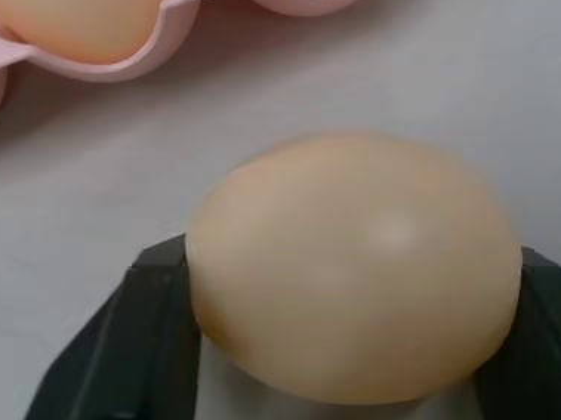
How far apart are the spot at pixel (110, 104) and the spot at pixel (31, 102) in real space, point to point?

1.9 cm

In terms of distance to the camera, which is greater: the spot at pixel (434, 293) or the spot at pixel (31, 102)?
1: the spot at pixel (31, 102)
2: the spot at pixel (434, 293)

1

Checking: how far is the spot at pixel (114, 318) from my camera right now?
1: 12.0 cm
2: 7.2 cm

2

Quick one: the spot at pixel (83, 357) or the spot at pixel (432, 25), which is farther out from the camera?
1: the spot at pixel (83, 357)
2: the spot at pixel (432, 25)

2

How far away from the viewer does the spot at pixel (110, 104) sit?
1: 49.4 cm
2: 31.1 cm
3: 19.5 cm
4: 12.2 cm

4

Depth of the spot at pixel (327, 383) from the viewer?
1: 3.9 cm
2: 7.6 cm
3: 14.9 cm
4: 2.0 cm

2

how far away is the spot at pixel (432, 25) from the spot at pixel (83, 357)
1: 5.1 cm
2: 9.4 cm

2

